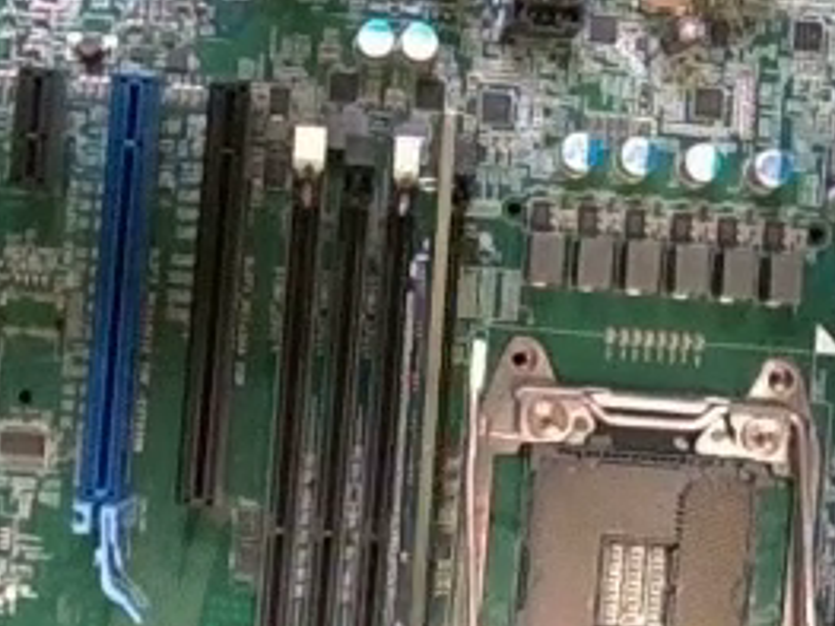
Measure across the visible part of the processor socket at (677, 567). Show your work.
Real size: about 7.8 cm
Edge pixels: (457, 548), (815, 580)
Size in pixels = sqrt((815 - 457)^2 + (580 - 548)^2) = 359 px
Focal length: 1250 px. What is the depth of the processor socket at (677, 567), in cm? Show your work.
Distance from the camera = focal length * real size / size in pixels = 1250 * 7.8 / 359 = 27.2 cm
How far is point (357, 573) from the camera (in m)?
0.27
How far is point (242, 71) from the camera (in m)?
0.27
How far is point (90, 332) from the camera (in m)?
0.27
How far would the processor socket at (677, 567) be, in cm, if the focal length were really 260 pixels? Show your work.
Distance from the camera = focal length * real size / size in pixels = 260 * 7.8 / 359 = 5.6 cm
